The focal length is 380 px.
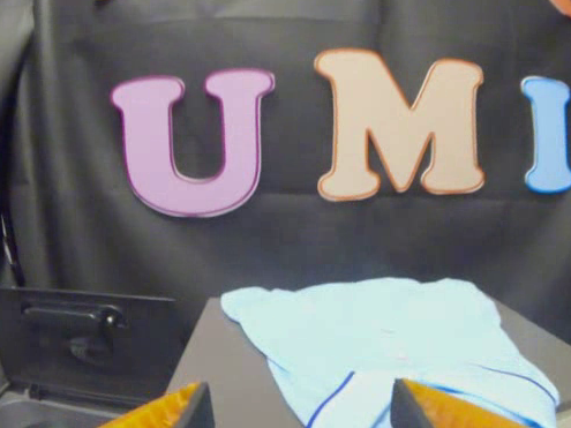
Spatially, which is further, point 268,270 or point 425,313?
point 268,270

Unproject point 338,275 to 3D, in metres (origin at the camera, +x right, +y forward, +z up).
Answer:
(0.098, 0.691, -0.130)

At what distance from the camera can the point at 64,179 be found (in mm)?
666

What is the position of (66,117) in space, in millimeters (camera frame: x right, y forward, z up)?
(-441, 645, 228)

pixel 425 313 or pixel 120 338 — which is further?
pixel 120 338

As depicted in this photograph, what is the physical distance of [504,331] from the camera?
1.026ft

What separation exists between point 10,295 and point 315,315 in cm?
46.0

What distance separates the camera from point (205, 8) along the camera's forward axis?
0.59 m

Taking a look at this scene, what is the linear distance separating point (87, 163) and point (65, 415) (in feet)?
1.72

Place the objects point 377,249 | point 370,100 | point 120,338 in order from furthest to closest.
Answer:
point 377,249 > point 370,100 > point 120,338

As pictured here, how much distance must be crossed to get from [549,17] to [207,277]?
0.99 meters

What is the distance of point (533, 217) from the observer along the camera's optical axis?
655 mm

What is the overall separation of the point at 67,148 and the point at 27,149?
87mm

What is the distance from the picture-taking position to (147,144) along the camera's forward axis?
647 millimetres

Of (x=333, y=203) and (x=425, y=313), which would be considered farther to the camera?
(x=333, y=203)

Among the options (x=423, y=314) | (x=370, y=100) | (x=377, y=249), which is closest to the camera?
(x=423, y=314)

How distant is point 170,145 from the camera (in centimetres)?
64.6

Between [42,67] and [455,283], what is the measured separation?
0.88m

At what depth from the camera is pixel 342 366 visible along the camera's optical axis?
10.42 inches

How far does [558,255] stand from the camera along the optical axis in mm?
667

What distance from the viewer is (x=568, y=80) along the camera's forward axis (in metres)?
0.60

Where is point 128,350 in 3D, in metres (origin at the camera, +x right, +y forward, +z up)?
(-0.228, 0.475, -0.219)

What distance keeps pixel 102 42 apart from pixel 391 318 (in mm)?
741
